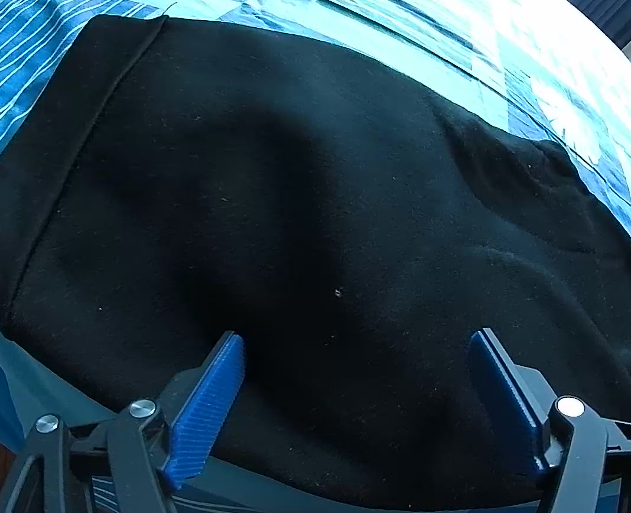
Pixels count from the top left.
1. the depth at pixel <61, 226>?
I'd say 104mm.
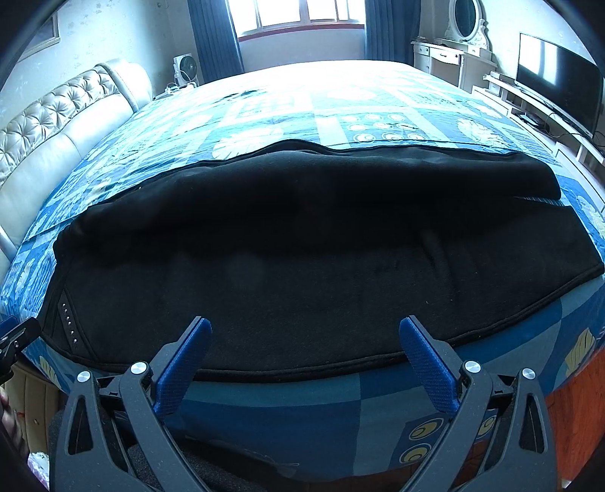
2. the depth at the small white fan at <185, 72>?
I'd say 1685mm.
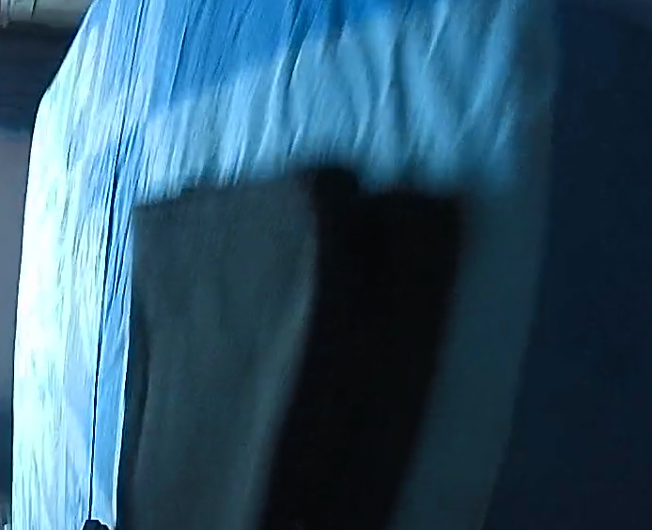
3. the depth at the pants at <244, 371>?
I'd say 153mm.
